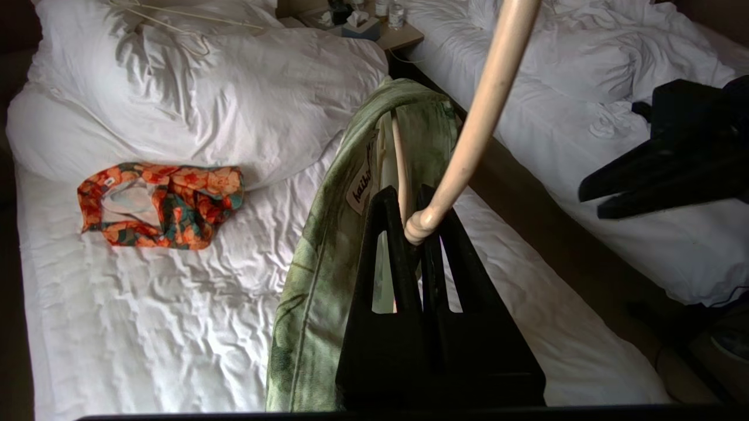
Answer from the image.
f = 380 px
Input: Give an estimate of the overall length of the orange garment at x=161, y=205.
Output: around 446 mm
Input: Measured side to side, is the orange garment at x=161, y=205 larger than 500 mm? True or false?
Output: false
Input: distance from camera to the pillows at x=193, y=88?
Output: around 979 mm
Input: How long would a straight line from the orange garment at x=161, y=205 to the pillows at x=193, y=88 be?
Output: around 316 mm
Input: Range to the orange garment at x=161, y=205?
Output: around 963 mm
